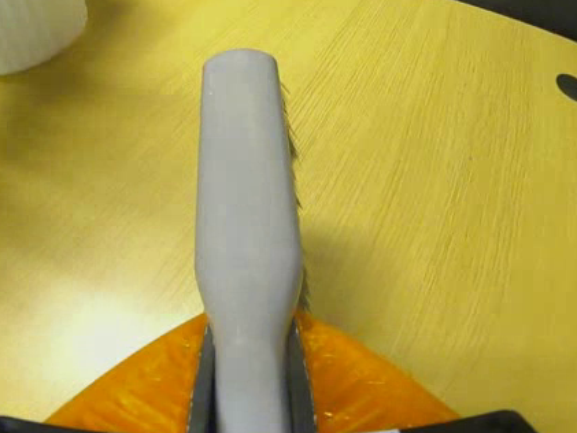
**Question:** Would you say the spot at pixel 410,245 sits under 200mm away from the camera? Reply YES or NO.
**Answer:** NO

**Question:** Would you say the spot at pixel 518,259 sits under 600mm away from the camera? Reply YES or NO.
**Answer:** YES

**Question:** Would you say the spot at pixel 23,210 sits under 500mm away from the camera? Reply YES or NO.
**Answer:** YES

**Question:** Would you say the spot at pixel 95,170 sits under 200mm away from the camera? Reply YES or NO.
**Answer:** NO

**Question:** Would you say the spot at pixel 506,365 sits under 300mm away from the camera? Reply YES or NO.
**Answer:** YES

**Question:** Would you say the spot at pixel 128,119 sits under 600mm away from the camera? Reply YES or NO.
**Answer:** YES

